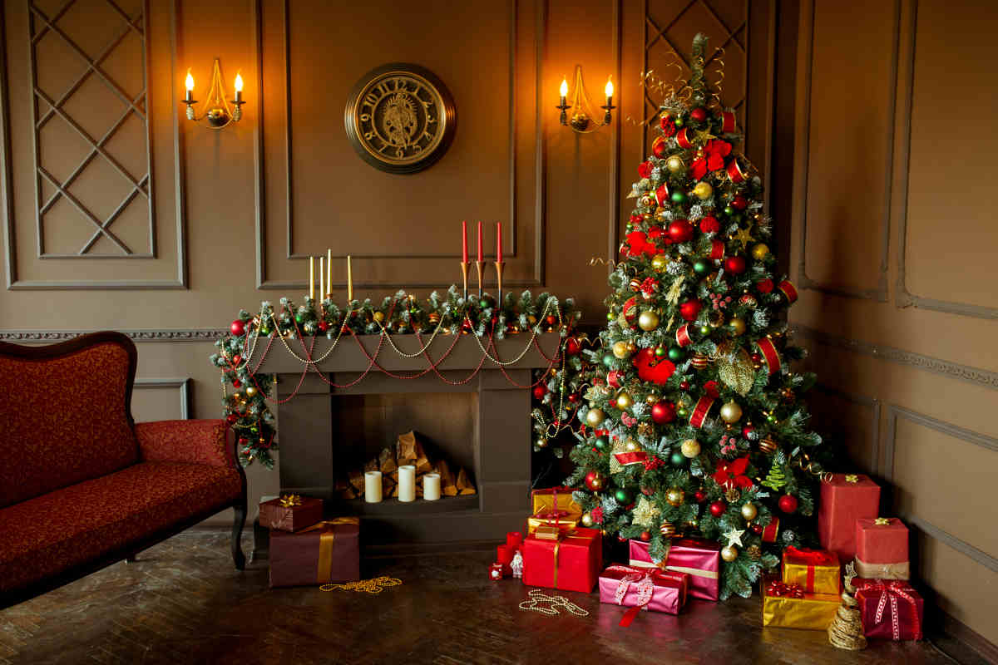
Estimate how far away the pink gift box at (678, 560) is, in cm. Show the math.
Endpoints: (628, 564), (719, 567)
Physical size ~ 39.0 cm
Size in pixels = sqrt((719 - 628)**2 + (567 - 564)**2) = 91 px
Focal length ~ 840 px
Distance = focal length * physical size / size in pixels = 840 * 39.0 / 91 = 360.0 cm
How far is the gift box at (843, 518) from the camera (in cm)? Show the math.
Endpoints: (849, 474), (849, 558)
Physical size ~ 35.6 cm
Size in pixels = 558 - 474 = 84 px
Distance = focal length * physical size / size in pixels = 840 * 35.6 / 84 = 356.0 cm
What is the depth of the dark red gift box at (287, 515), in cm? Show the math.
Endpoints: (258, 514), (323, 514)
Physical size ~ 29.6 cm
Size in pixels = 323 - 258 = 65 px
Distance = focal length * physical size / size in pixels = 840 * 29.6 / 65 = 382.5 cm
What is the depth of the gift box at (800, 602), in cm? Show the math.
Endpoints: (762, 602), (837, 608)
Physical size ~ 30.1 cm
Size in pixels = sqrt((837 - 762)**2 + (608 - 602)**2) = 75 px
Distance = focal length * physical size / size in pixels = 840 * 30.1 / 75 = 337.1 cm
